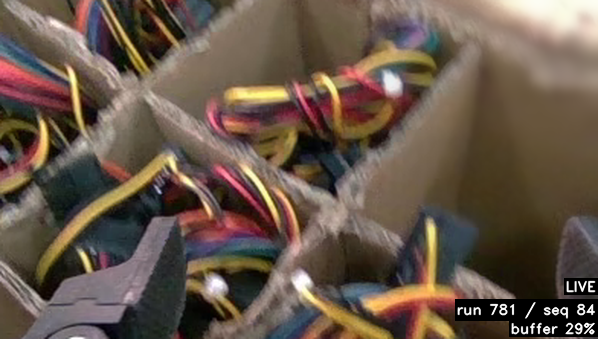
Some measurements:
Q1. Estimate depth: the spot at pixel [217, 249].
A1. 198 mm

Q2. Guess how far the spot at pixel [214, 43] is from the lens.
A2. 261 mm

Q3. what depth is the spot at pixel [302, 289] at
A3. 177 mm

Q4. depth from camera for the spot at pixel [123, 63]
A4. 270 mm

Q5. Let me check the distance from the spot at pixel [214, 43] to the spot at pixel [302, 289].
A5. 121 mm

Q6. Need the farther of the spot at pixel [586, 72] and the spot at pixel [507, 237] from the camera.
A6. The spot at pixel [507, 237]

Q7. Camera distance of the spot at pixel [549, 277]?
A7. 275 mm

